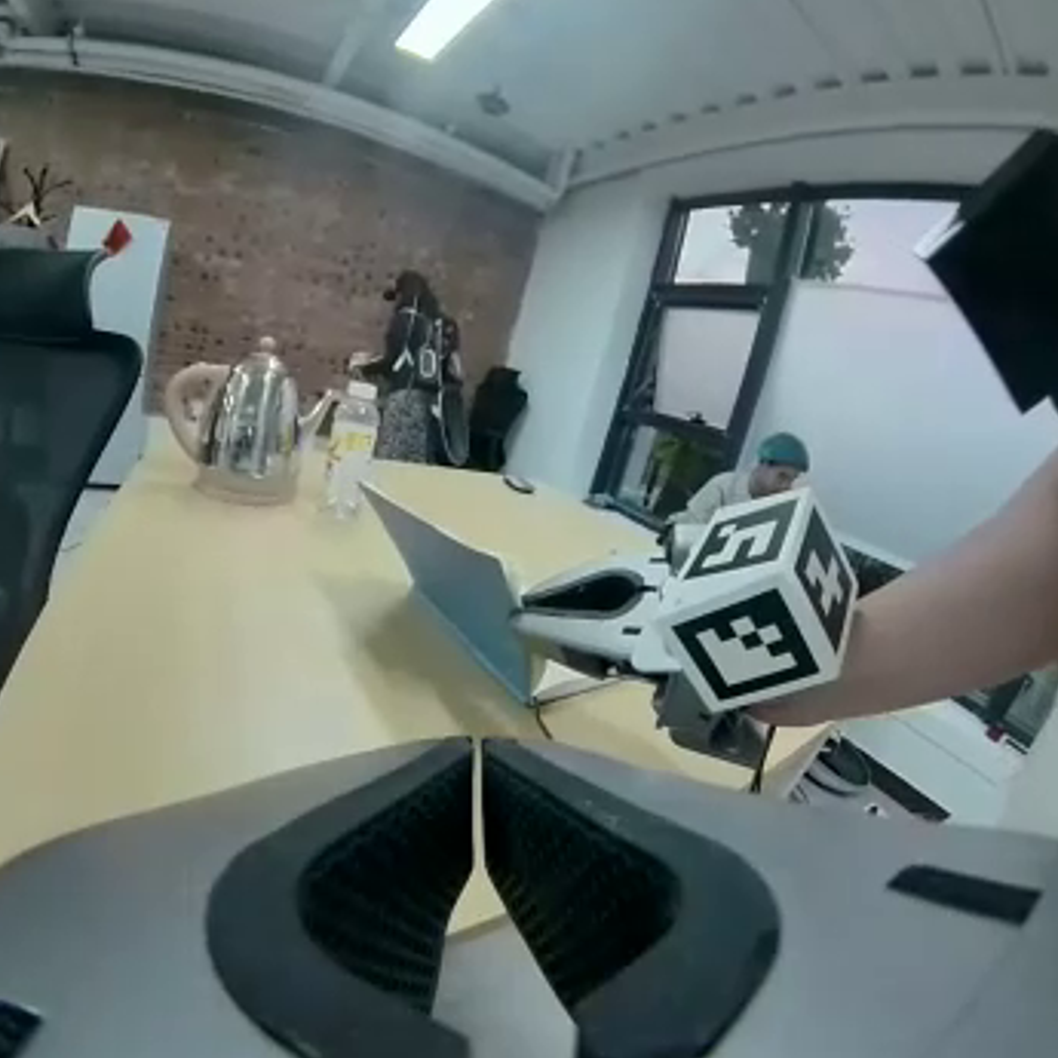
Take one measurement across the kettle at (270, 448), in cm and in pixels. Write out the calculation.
Actual size ≈ 21.0 cm
Endpoints: (232, 367), (292, 495)
Size in pixels = √((292 − 232)² + (495 − 367)²) = 141 px
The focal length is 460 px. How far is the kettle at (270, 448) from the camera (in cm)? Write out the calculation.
Depth = focal length × actual size / size in pixels = 460 × 21.0 / 141 = 68.5 cm
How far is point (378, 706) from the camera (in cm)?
32.9
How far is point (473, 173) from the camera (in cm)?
296.7
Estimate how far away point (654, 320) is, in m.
2.953
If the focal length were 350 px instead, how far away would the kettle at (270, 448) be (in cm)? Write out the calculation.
Depth = focal length × actual size / size in pixels = 350 × 21.0 / 141 = 52.1 cm
